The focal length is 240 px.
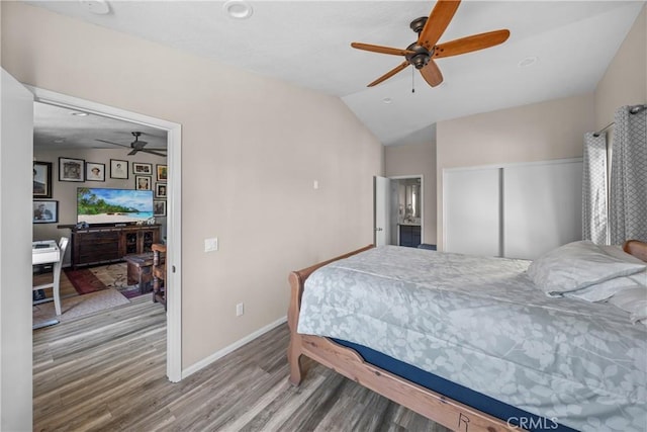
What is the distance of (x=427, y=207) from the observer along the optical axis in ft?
16.2

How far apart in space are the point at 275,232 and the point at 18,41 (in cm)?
223

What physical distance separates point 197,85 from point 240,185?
944mm

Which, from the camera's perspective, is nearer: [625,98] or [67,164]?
[625,98]

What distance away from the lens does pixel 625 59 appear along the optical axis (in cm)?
217

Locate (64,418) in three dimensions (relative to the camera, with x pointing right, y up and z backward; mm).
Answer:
(-1750, -1364, -1637)

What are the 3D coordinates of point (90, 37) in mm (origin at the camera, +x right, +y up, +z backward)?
(-1541, 1177, -1604)

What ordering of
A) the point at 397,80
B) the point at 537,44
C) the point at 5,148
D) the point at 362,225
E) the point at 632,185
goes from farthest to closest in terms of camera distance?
the point at 362,225
the point at 397,80
the point at 537,44
the point at 632,185
the point at 5,148

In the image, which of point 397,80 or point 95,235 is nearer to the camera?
point 397,80

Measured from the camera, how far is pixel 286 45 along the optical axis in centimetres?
216

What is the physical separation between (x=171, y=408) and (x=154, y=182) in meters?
5.95

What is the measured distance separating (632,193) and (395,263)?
1.82 metres

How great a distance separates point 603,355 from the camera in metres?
1.01

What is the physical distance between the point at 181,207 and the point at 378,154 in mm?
4084

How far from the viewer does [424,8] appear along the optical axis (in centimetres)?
183

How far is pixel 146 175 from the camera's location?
6.06 m

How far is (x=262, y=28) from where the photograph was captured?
192cm

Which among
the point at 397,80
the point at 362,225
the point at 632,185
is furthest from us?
the point at 362,225

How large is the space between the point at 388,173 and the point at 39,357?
5625 millimetres

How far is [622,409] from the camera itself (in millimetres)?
962

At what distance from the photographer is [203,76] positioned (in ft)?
7.16

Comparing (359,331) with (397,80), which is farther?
(397,80)

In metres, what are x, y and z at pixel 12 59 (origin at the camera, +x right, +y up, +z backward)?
(-1.74, 0.87, -1.35)
